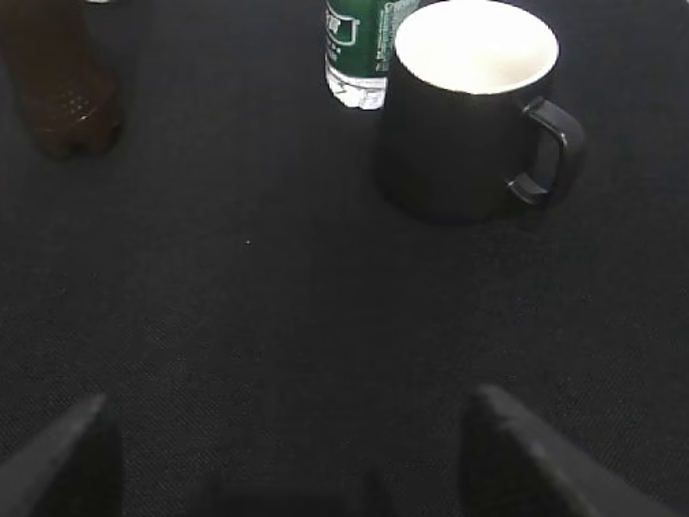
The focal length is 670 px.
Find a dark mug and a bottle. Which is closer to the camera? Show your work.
Dark mug: at (468, 112), depth: about 30.1 cm
Bottle: at (64, 89), depth: about 36.5 cm
Depths: 30.1 < 36.5
Answer: dark mug
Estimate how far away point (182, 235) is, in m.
0.359
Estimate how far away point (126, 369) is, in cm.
31.2
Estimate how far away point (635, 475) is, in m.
0.268
